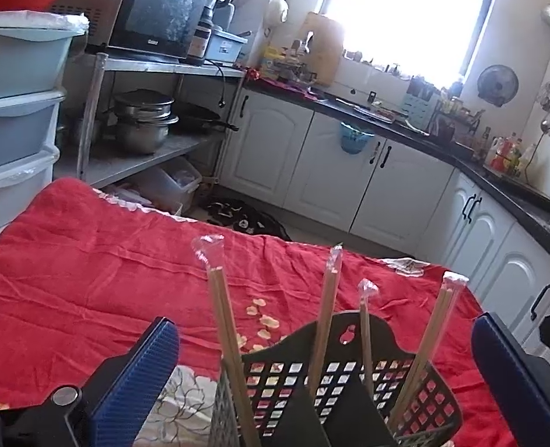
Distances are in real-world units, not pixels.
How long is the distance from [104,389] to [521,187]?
1684mm

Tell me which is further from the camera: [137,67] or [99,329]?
[137,67]

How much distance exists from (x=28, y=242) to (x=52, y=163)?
483 mm

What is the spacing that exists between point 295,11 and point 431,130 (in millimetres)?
1223

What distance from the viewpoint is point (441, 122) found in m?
2.111

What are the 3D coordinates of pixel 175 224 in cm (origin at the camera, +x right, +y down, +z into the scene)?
(-16.4, 0.2, 58.0)

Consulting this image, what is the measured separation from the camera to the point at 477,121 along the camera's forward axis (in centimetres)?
204.9

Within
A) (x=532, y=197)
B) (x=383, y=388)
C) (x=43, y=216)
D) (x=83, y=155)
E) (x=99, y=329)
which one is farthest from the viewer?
(x=532, y=197)

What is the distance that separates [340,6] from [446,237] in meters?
1.743

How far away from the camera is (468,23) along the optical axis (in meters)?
2.001

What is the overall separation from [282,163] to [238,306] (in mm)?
1613

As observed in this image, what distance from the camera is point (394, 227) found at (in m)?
1.979

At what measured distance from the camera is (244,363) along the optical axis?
22.9cm

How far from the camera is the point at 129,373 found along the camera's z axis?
81 millimetres

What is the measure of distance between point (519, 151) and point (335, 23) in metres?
1.463

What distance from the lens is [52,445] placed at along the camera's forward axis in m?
0.051

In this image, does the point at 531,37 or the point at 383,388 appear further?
the point at 531,37

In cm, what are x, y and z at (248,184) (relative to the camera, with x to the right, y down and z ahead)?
(-15.7, -22.8, 208.7)

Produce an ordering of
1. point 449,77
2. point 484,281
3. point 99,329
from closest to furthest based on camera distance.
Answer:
1. point 99,329
2. point 484,281
3. point 449,77

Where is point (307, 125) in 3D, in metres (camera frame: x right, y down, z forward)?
(0.165, -0.525, 1.873)

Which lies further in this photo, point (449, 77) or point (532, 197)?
point (449, 77)

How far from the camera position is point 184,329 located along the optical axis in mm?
380

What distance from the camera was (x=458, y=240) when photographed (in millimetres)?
1448
